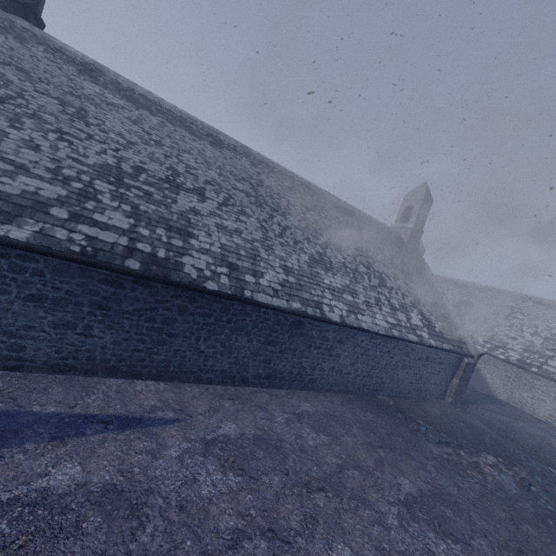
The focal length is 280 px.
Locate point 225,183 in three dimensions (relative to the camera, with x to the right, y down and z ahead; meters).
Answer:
(-2.10, -3.77, 11.12)

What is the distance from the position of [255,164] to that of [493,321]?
25180 mm

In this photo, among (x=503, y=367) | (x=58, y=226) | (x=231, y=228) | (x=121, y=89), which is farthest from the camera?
(x=503, y=367)

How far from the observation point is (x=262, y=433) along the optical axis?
709 centimetres

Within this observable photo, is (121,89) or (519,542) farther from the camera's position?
(121,89)

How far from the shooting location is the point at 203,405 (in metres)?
7.38

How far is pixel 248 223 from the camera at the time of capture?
10375 millimetres

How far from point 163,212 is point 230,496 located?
23.6 feet

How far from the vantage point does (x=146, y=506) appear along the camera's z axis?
4305 mm

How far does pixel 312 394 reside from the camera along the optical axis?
33.9 ft

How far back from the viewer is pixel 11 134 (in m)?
6.95

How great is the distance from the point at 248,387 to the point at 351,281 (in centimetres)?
631

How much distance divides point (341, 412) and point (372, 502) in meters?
3.73

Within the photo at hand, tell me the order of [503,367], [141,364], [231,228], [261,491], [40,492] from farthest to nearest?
[503,367] > [231,228] > [141,364] > [261,491] > [40,492]

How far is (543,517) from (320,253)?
1049 cm

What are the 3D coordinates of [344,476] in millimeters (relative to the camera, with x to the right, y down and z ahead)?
(1565, 4675, 6547)

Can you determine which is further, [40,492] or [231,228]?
[231,228]

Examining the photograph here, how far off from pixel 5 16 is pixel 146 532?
15.1m

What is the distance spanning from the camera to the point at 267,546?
436 cm

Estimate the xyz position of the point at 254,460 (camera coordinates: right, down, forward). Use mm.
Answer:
(-519, 3973, 6039)

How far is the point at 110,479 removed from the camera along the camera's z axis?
453 cm

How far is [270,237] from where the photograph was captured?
10.7 meters

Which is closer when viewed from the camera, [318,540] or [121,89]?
[318,540]
